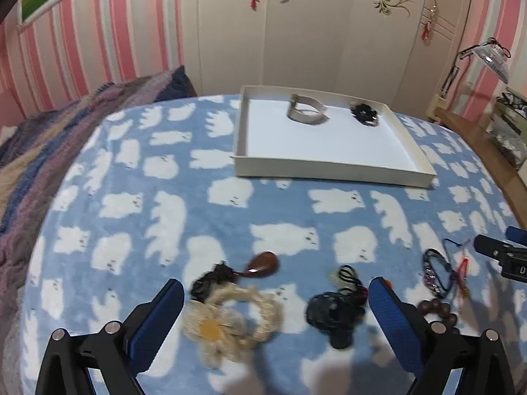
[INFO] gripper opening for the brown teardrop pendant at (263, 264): 2.3 centimeters
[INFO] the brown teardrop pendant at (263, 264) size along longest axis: 3.6 centimeters
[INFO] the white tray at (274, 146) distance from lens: 33.8 centimeters
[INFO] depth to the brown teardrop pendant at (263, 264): 22.3 centimeters
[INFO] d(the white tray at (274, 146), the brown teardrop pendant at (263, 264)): 19.6 centimeters
